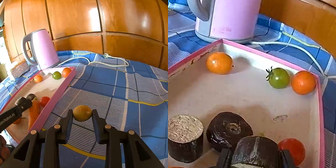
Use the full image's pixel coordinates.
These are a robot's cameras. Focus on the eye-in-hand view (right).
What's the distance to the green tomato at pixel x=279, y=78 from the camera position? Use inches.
9.6
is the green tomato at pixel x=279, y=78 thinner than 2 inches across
yes
